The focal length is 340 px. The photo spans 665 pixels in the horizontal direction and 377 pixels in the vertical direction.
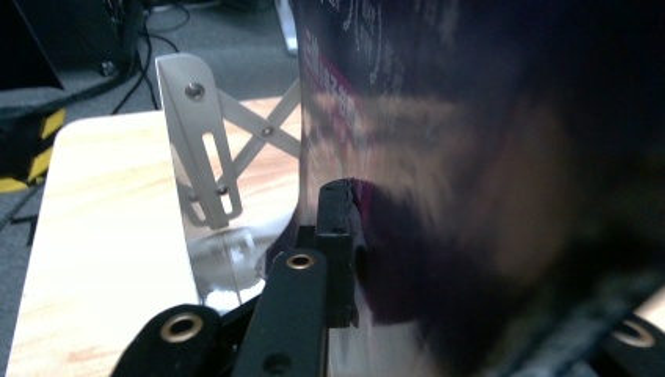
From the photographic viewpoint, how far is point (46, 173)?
1.017m

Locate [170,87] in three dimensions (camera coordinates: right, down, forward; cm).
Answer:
(-8.2, -5.1, 17.1)

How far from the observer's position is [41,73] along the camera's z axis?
1.038 m

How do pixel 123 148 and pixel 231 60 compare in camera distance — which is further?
pixel 231 60

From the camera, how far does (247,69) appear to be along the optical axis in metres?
1.399

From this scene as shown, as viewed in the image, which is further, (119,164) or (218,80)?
(218,80)

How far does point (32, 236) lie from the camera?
0.911 m

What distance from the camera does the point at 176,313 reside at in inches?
2.42

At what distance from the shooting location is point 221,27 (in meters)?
1.556

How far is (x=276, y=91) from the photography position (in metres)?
1.336

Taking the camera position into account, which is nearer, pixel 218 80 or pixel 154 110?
pixel 154 110

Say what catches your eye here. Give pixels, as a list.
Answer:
- cover (471, 157)

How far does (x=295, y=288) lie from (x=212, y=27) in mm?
1754

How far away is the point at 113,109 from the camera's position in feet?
3.939

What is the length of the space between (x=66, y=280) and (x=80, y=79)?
132.0 centimetres

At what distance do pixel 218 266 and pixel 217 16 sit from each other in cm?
165.1

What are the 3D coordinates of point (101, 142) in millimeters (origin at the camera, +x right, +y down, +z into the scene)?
(-232, -47, 339)

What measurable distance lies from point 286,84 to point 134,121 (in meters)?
1.069
